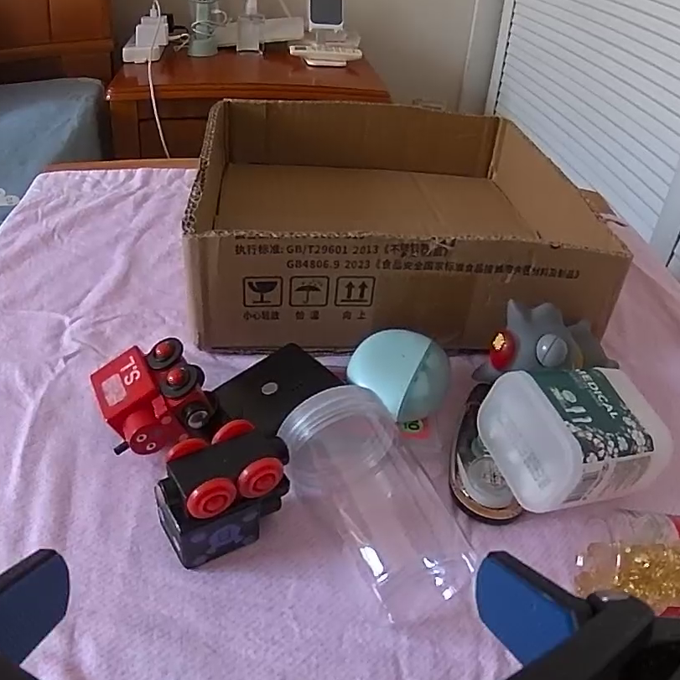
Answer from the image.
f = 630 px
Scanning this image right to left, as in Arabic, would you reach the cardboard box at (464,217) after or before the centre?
Before.

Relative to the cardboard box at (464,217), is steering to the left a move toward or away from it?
Away from.

